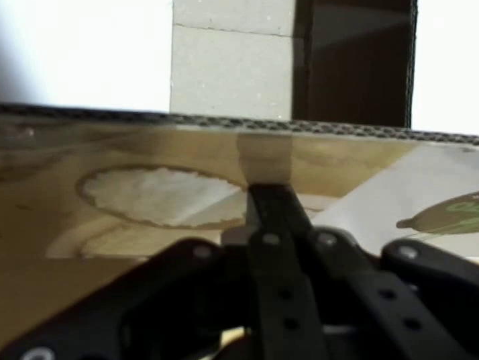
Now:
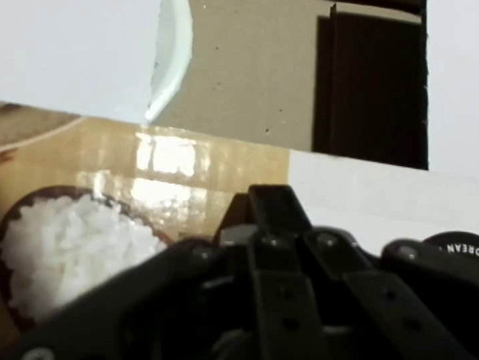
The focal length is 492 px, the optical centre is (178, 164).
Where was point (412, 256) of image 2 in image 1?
on the gripper
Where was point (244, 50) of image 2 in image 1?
out of view
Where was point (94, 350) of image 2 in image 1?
on the gripper
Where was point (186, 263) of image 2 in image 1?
on the gripper
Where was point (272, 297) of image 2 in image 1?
on the gripper
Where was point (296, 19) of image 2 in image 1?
out of view
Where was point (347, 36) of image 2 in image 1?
out of view
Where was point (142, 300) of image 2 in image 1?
on the gripper
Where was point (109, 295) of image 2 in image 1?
on the gripper
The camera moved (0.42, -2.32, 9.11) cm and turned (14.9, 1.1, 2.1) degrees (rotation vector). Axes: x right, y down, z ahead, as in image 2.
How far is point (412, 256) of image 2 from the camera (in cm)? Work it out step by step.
Match in image 1: it moves with the camera, so can't triangulate
Estimated depth ≈ 11.7 cm
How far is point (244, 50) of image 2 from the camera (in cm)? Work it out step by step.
Match in image 1: out of view, so can't triangulate
Estimated depth ≈ 29.9 cm
